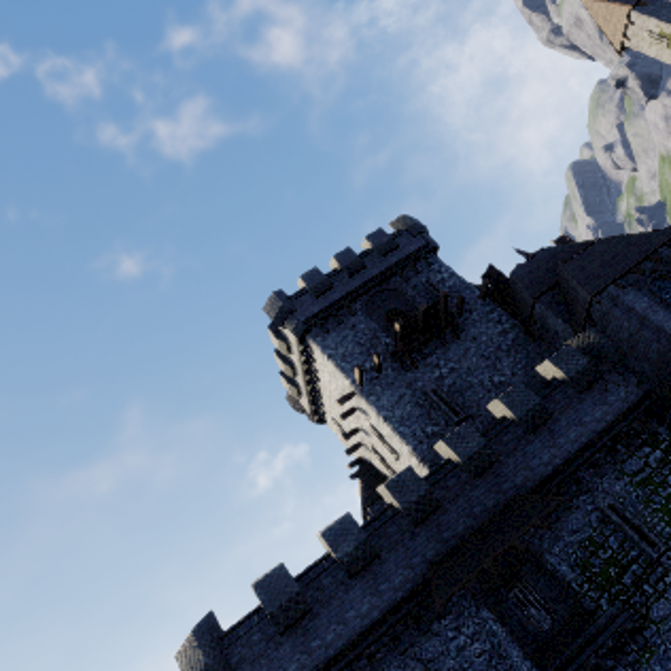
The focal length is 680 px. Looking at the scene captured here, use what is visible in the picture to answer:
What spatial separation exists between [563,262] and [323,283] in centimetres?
1358

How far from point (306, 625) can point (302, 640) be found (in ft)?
1.55

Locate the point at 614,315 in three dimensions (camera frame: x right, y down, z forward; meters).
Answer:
(12.86, -1.25, 32.43)

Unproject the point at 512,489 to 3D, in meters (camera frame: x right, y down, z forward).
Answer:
(6.67, 5.52, 27.57)

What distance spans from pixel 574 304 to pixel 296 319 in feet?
49.6

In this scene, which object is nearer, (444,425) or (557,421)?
(557,421)

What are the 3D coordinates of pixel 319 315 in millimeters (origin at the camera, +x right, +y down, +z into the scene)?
(-983, -1510, 40297)

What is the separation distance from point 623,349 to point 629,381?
197 cm

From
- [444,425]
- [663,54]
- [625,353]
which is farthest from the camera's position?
[663,54]

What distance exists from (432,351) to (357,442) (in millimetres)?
7888

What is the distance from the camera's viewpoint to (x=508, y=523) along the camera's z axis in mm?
26432

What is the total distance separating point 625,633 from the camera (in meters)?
24.8

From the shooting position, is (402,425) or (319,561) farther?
(402,425)

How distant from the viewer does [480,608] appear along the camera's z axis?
25.6 meters

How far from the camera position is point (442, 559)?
2624 centimetres

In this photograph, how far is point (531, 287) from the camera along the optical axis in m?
37.3

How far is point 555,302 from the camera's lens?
36468mm

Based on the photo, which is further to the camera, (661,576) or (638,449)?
(638,449)

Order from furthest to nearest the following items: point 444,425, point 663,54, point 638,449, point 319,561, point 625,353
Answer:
1. point 663,54
2. point 444,425
3. point 625,353
4. point 638,449
5. point 319,561

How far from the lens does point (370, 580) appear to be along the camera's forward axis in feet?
85.6

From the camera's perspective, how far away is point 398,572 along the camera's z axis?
85.8 feet

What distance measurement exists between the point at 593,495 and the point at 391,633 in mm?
9163

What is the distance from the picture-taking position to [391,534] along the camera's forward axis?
26954 mm
